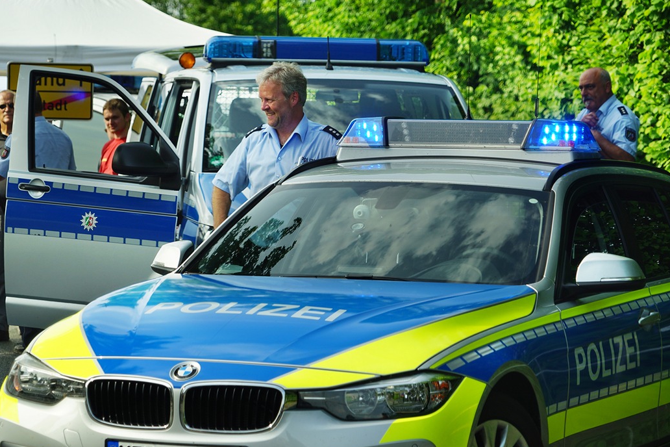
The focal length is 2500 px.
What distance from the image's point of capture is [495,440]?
810 centimetres

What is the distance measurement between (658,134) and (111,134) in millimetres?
8333

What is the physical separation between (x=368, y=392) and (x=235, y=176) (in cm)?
660

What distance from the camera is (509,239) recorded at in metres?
9.70

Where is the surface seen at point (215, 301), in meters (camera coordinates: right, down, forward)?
(-0.43, 0.28, 9.04)

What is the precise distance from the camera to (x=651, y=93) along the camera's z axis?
29093 millimetres

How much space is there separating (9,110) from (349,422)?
44.0 ft

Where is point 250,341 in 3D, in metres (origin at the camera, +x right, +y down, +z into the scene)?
(-0.27, 0.38, 8.02)

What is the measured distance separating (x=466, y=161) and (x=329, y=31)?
52571 millimetres

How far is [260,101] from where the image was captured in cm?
1686

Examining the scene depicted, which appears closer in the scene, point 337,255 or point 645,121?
point 337,255

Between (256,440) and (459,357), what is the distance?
30.7 inches

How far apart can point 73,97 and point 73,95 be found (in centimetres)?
5

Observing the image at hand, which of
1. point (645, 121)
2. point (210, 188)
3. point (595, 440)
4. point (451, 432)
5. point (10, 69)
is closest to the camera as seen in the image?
point (451, 432)

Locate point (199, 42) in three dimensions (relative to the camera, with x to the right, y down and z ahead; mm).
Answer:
(-1913, -2556, 35268)

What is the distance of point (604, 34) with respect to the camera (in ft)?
103

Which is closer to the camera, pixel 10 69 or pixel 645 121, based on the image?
pixel 10 69

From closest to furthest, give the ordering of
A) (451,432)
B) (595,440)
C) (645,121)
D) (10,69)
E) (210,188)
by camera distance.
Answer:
(451,432) → (595,440) → (210,188) → (10,69) → (645,121)

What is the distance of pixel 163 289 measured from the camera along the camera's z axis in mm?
9737

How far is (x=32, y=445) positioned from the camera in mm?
8227

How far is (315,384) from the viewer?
24.9 feet

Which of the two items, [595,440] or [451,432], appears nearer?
[451,432]

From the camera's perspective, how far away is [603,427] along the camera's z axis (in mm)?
9453
